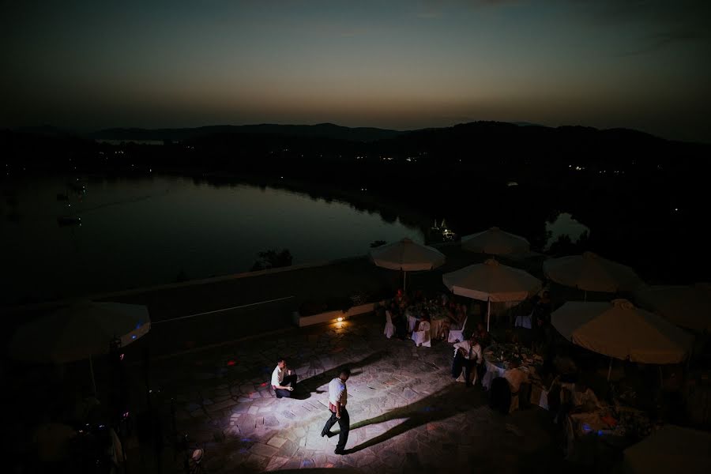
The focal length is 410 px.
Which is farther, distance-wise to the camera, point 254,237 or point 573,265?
point 254,237

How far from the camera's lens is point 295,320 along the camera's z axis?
1092 centimetres

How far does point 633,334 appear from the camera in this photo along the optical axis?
6668mm

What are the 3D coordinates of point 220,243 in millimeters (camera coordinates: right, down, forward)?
(-19857, 984, 60438)

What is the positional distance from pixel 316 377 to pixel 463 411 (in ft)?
9.85

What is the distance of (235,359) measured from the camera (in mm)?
9203

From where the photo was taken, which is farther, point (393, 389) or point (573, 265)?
point (573, 265)

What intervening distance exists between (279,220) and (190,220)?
56.1 feet

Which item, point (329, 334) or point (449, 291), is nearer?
point (329, 334)

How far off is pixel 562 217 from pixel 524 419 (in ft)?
180

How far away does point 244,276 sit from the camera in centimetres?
1453

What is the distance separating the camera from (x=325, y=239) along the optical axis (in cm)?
6125

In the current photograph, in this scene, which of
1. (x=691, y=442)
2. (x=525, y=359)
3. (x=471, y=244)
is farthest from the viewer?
(x=471, y=244)

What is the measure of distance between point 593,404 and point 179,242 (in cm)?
6224

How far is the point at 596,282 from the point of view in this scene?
31.8 ft

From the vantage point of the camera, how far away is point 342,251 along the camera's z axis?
180 feet

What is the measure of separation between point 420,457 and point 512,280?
4.39 meters

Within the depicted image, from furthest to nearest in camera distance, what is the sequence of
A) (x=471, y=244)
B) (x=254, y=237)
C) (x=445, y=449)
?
(x=254, y=237), (x=471, y=244), (x=445, y=449)

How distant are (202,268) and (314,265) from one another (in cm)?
3453

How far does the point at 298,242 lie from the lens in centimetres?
6131

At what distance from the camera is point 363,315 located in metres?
11.7

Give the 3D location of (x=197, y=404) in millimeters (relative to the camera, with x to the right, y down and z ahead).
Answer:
(-2896, 3071, 7578)

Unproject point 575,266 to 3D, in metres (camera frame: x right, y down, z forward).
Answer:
(5.44, 0.73, 10.20)
